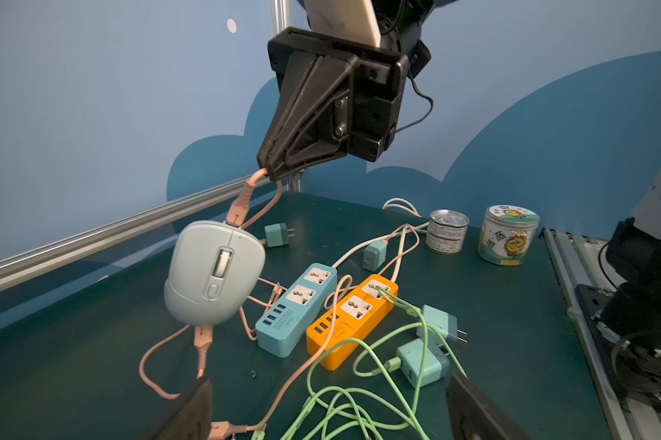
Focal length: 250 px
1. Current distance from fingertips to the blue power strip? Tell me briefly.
Roughly 22.2 cm.
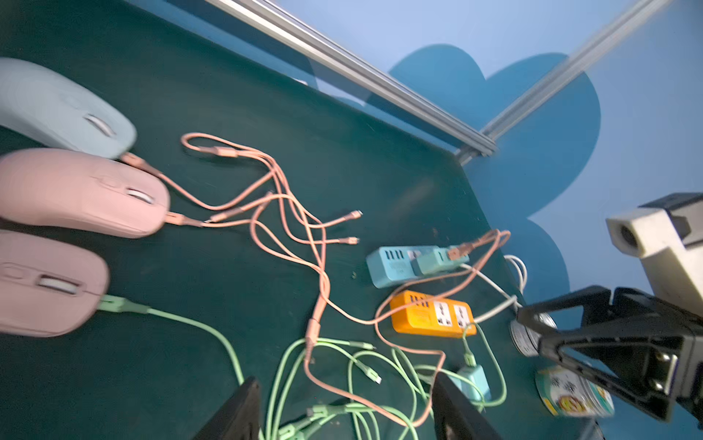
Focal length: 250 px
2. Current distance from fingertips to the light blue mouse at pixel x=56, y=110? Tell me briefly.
Roughly 30.5 cm.
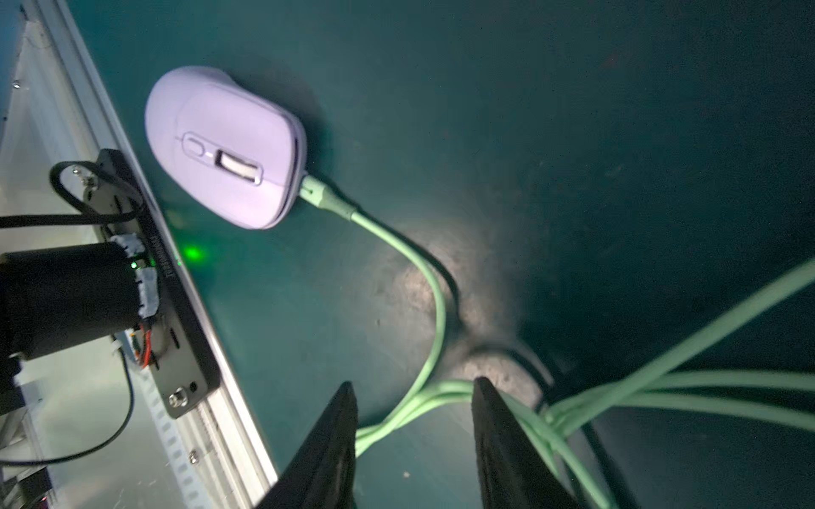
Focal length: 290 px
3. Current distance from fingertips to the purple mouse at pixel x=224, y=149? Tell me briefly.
Roughly 12.4 cm.
